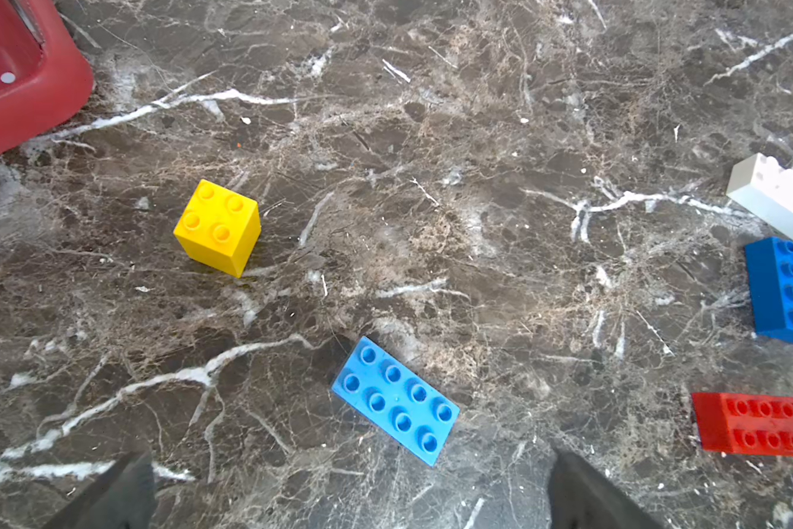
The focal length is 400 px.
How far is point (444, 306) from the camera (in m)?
0.250
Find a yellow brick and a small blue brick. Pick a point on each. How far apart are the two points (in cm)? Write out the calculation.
Yellow brick: pixel (219, 225), depth ≈ 19.9 cm
Small blue brick: pixel (381, 389), depth ≈ 21.0 cm
Gap in the image plane ≈ 11.4 cm
Depth gap = 21.0 - 19.9 = 1.1 cm
Straight-line distance = sqrt(gap in the image plane^2 + depth gap^2) = sqrt(11.4^2 + 1.1^2) = 11.5 cm
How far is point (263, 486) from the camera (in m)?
0.205
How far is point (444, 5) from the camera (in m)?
0.329
